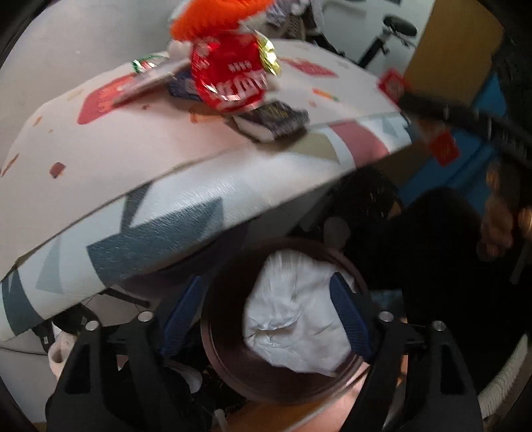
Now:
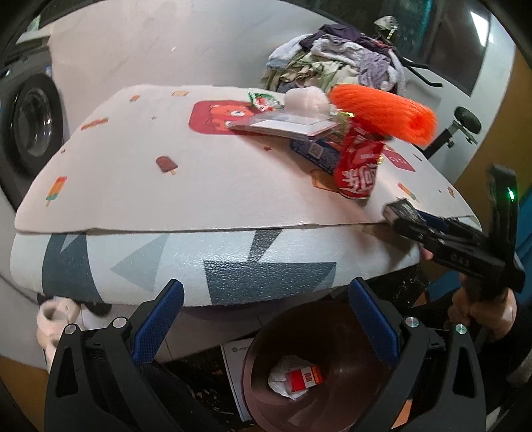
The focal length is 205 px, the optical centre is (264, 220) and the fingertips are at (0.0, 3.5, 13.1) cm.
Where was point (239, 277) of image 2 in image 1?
[117, 251]
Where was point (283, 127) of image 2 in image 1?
[150, 79]
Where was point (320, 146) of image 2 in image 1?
[192, 80]
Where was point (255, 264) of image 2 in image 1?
[128, 231]
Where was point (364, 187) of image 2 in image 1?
[244, 97]
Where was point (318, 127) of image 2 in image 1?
[181, 62]
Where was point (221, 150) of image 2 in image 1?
[103, 130]
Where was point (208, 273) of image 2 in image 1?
[92, 257]
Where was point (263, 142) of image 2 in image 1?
[142, 103]
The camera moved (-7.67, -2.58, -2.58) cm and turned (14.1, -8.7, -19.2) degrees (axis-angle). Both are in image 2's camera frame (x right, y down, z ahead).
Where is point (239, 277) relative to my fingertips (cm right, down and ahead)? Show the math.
Match in image 1: (117, 251)
Lens distortion: too large to triangulate
Depth by eye ≈ 15.8 cm
Right of the camera = (x - centre x) · depth / focal length = (239 - 264) · 15.8 / 205 = -1.9 cm
Down from the camera = (y - centre y) · depth / focal length = (277 - 220) · 15.8 / 205 = 4.4 cm
From the fingertips = (right, down, depth) - fingertips = (-1.9, 4.4, 15.8) - (0.0, 3.5, 13.1) = (-1.9, 0.9, 2.7) cm
Between the fingers? no
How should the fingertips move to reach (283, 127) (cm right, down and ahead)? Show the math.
Match in image 1: (150, 79)
Lens distortion: too large to triangulate
Depth by eye ≈ 25.1 cm
Right of the camera ≈ 2.5 cm
Down from the camera ≈ -12.3 cm
From the fingertips = (right, down, depth) - fingertips = (2.5, -12.3, 25.1) - (0.0, 3.5, 13.1) = (2.5, -15.8, 12.0) cm
Between the fingers? no
